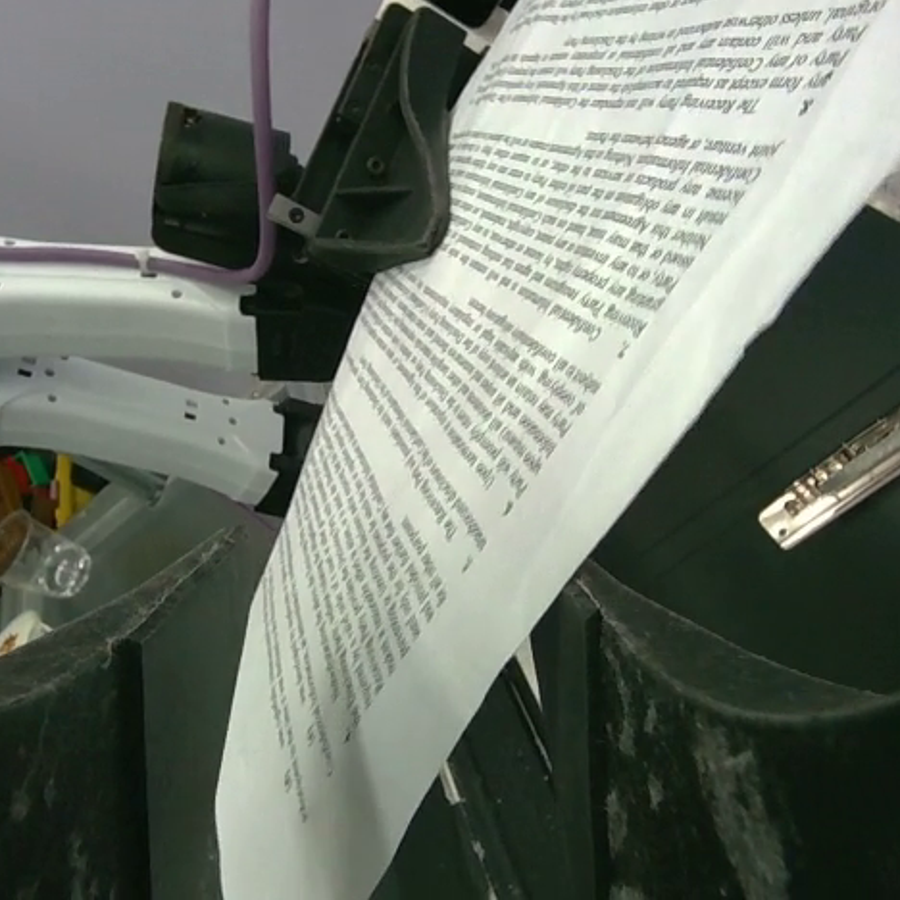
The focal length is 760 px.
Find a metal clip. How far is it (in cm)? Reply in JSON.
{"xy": [860, 481], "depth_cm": 44.5}
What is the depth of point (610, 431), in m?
0.122
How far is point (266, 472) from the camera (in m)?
0.524
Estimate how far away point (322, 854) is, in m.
0.153
